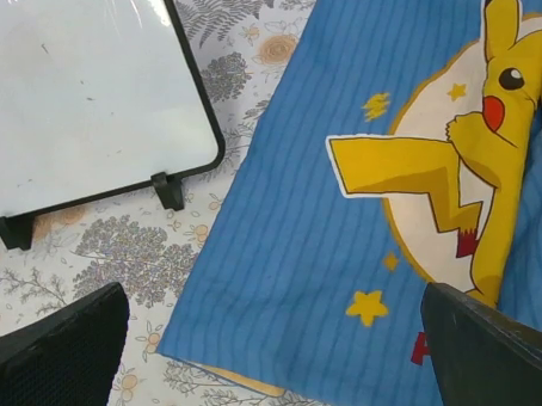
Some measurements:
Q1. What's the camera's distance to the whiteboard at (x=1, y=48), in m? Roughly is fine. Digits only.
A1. 0.39

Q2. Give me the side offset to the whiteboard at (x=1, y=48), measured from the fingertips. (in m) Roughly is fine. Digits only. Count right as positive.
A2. -0.21

